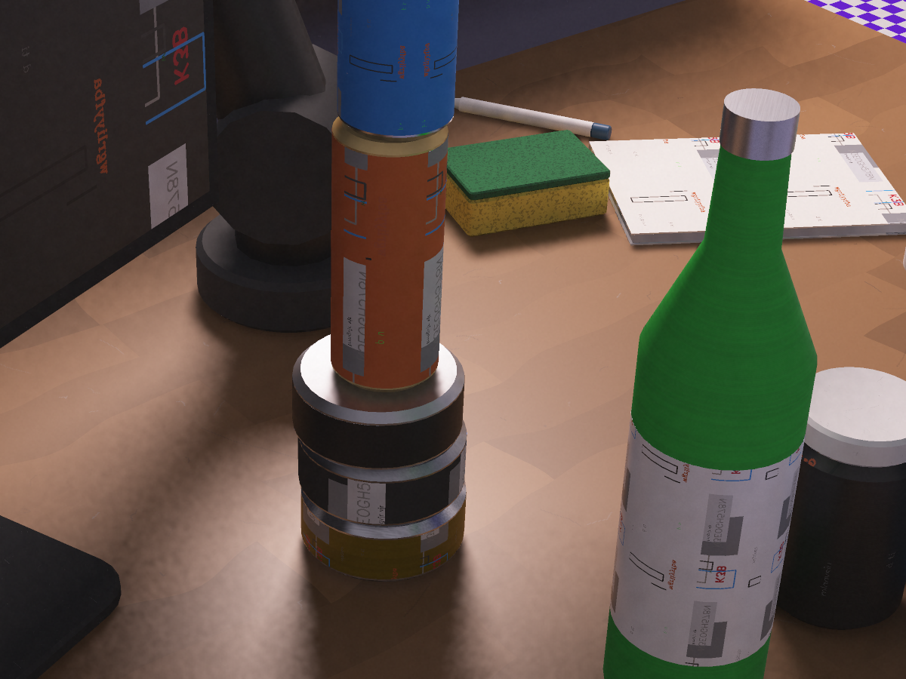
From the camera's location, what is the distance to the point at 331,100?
1.110 meters

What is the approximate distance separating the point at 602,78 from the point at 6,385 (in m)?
0.587

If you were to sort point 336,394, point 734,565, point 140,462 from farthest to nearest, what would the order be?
point 140,462
point 336,394
point 734,565

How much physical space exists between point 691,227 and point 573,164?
0.297 feet

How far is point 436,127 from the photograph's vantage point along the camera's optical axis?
84.2 centimetres

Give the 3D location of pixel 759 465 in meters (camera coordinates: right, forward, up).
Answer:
(0.129, 0.795, -0.053)

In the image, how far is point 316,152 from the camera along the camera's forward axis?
1.090 m

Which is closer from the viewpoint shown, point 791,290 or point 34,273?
point 791,290

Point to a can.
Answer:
[386, 258]

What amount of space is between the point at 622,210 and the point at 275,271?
26.4 centimetres

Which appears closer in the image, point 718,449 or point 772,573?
point 718,449

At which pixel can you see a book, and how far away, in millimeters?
(683, 176), 1325 millimeters

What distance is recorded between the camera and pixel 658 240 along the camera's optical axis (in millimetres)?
1260

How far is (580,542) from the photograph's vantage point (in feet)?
3.246

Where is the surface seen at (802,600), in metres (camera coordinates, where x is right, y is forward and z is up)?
(0.172, 0.929, -0.128)

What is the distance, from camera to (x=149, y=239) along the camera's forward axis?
100.2 cm

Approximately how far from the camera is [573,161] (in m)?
1.283

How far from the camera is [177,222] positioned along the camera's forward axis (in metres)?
1.020

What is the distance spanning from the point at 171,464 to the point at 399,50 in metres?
0.319
